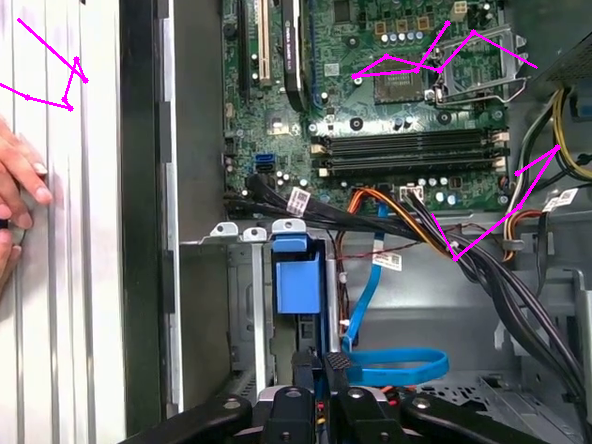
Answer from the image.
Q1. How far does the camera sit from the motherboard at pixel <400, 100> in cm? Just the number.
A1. 32.5

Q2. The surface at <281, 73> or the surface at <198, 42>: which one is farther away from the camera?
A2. surface at <281, 73>

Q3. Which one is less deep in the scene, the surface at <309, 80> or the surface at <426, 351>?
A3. surface at <426, 351>

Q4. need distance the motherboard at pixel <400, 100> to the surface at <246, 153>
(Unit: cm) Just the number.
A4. 14.5

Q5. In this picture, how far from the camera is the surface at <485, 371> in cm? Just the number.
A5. 32.2

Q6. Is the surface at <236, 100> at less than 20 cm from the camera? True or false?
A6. False.

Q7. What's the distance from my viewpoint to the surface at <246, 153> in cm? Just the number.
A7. 34.1

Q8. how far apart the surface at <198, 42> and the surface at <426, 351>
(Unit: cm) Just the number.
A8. 26.3

